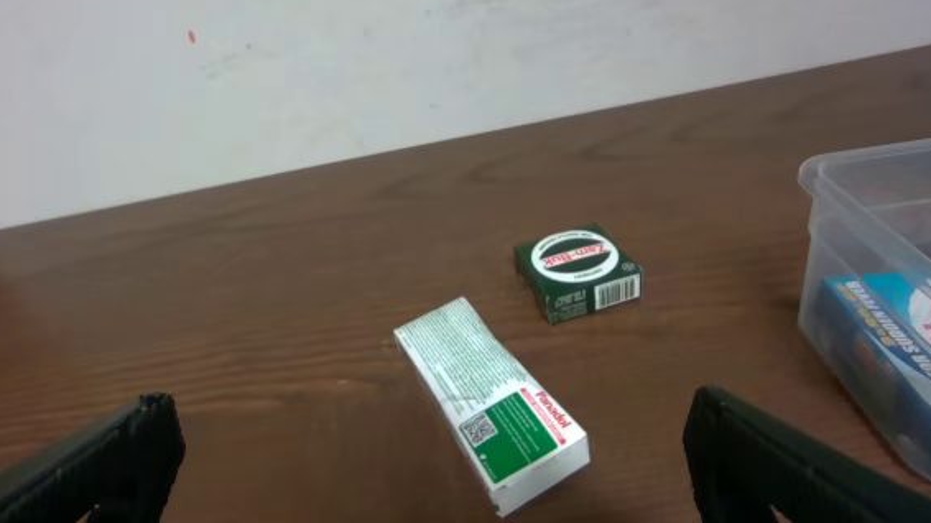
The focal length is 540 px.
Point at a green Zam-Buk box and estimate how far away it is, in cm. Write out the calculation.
Location: (583, 275)
Edges: (531, 286), (627, 256)
Span in the image = sqrt((627 - 531)^2 + (286 - 256)^2) = 101 px
Actual span: about 6.4 cm
Depth = focal length * actual span / span in the image = 540 * 6.4 / 101 = 34.2 cm
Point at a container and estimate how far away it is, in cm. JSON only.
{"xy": [870, 306], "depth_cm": 24.3}
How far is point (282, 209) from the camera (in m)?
0.55
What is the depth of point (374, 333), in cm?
36.5
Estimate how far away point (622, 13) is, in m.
0.55
